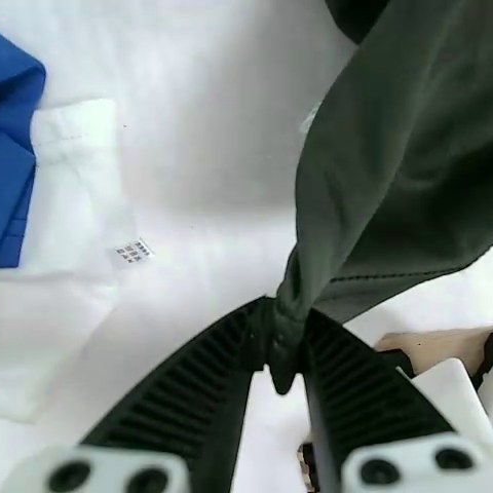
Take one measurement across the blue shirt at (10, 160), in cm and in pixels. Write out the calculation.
Physical span ≈ 7.6 cm
Edges: (10, 42), (10, 267)
Span in pixels = 267 − 42 = 225 px
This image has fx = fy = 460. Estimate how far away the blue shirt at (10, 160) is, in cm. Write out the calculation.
Depth = focal length × physical span / span in pixels = 460 × 7.6 / 225 = 15.5 cm
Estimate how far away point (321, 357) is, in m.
0.108
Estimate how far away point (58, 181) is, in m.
0.167
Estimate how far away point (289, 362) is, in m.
0.123
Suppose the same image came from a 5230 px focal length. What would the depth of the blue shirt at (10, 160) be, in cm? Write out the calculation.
Depth = focal length × physical span / span in pixels = 5230 × 7.6 / 225 = 176.7 cm
